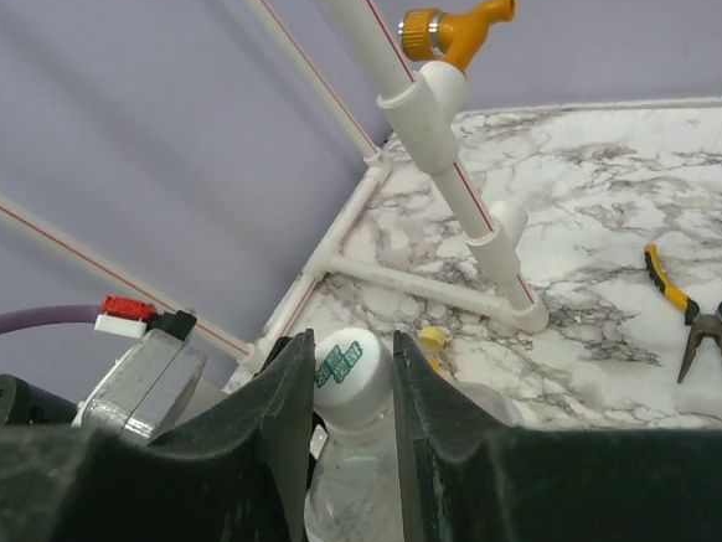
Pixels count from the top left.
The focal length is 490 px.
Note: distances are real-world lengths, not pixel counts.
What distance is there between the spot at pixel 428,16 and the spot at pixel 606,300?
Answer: 0.330 m.
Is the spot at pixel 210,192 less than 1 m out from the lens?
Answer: Yes.
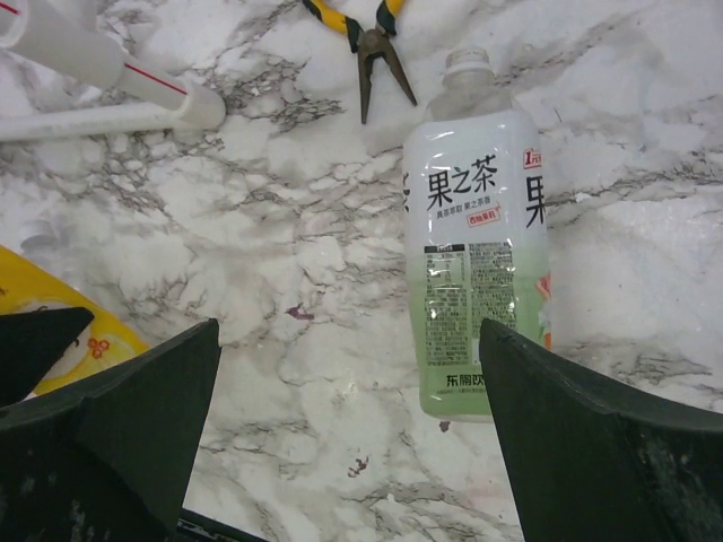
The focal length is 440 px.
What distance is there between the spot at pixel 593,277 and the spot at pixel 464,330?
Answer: 0.109 m.
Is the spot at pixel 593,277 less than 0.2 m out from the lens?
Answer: No.
